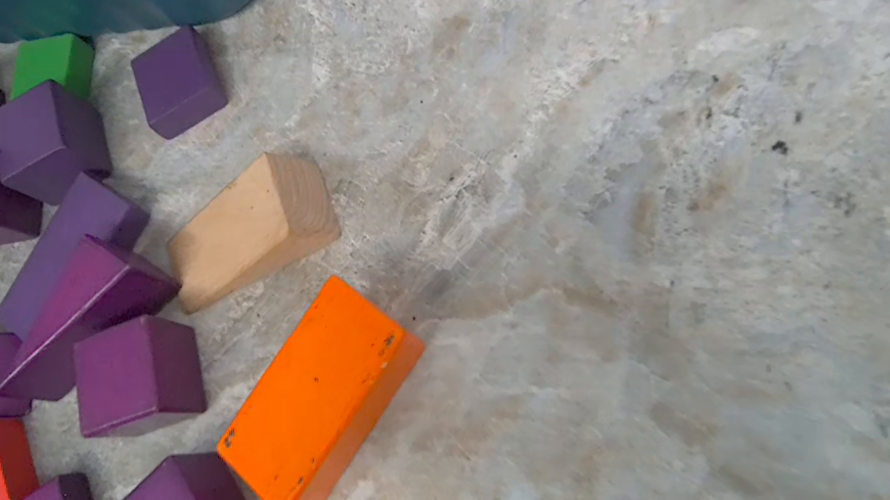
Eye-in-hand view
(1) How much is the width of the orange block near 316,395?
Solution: Approx. 38 mm
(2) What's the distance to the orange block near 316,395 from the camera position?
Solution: Approx. 209 mm
